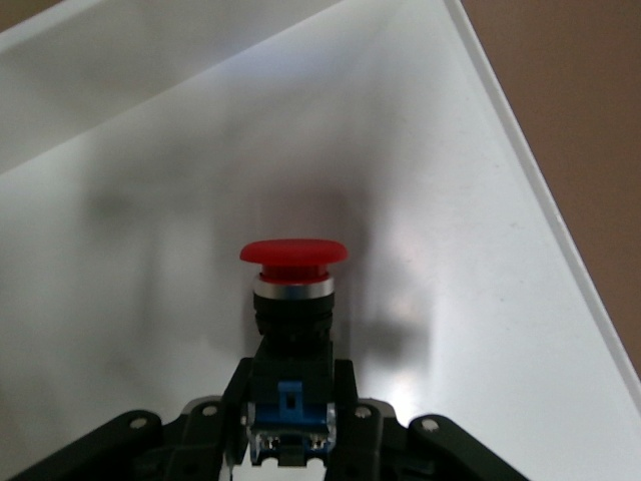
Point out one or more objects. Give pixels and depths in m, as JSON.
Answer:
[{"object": "button", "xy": [292, 291], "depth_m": 0.131}]

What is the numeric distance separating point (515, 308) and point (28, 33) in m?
0.197

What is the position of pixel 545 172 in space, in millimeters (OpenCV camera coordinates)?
(98, -31, 170)

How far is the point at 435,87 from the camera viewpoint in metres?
0.160

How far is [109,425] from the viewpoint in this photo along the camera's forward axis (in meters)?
0.109

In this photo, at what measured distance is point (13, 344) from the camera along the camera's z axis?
0.174m

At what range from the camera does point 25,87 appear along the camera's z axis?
0.133 meters

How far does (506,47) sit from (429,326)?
125mm

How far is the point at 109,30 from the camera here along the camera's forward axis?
12.6cm

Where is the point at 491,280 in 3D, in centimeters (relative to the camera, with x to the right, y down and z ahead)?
(7.0, 1.6, 16.1)

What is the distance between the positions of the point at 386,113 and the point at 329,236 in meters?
0.057

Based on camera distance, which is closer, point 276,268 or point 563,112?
point 276,268

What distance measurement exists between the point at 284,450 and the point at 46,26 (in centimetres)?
15.0

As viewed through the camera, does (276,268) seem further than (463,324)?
No

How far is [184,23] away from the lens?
13.7 cm

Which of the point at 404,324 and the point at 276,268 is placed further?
the point at 404,324

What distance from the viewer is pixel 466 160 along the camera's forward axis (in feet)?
0.525

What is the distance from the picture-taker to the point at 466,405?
163 mm
